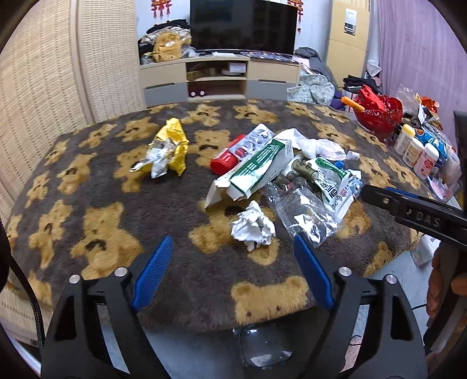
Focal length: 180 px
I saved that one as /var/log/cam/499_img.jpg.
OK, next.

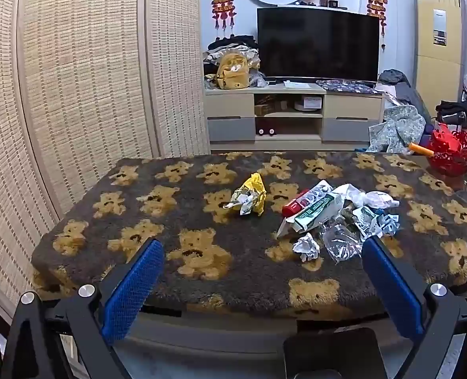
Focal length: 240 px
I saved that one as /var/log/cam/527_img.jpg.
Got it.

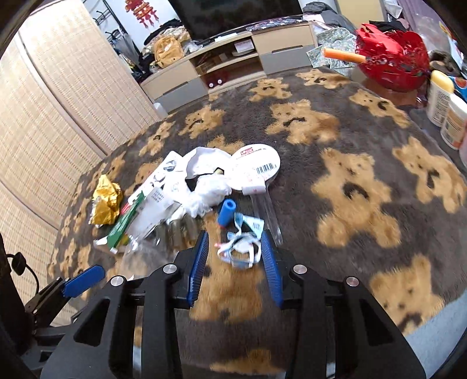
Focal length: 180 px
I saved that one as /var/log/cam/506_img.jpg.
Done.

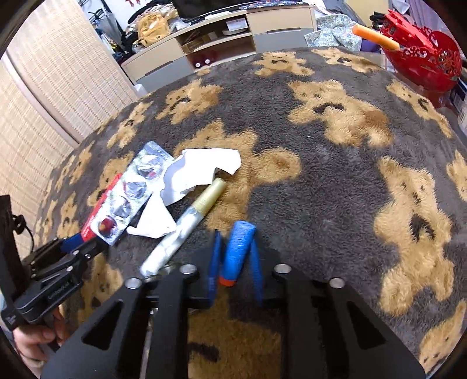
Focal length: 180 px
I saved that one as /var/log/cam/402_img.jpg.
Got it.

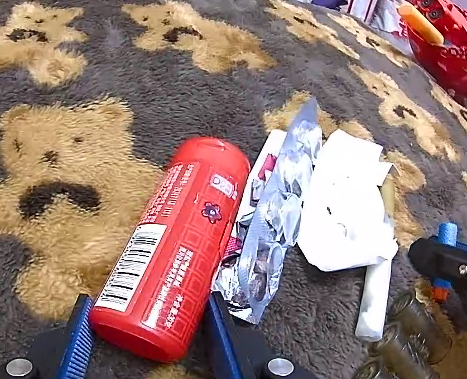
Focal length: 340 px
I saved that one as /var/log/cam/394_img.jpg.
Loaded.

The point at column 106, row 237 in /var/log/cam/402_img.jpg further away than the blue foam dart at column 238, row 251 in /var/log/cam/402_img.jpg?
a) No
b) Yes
b
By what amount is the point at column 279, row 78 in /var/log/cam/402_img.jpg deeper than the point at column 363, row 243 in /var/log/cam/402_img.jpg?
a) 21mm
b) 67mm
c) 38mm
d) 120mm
d
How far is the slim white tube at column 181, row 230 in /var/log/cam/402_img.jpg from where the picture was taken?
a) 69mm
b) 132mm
b
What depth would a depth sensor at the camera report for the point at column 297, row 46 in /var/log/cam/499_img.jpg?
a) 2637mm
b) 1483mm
b
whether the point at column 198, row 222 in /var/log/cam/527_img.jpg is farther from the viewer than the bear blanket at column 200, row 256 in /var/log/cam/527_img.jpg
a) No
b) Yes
b
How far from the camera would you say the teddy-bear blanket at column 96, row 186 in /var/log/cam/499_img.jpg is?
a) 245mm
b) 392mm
a
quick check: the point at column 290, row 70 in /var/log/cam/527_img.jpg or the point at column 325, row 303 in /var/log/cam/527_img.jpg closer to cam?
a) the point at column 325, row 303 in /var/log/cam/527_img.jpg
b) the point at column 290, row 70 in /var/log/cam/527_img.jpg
a
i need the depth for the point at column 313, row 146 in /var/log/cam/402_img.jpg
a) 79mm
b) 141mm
b
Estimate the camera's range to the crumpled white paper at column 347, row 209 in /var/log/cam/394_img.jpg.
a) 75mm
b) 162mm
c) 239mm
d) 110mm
b
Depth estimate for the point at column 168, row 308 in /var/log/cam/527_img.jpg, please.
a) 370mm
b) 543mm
a
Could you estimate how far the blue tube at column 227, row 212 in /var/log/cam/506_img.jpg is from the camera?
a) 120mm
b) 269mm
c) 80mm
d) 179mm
d
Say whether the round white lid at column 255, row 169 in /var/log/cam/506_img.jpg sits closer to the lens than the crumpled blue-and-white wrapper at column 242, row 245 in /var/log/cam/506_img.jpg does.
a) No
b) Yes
a
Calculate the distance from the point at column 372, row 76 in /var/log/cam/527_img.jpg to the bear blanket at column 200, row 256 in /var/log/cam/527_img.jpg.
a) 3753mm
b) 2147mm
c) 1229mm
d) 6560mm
b
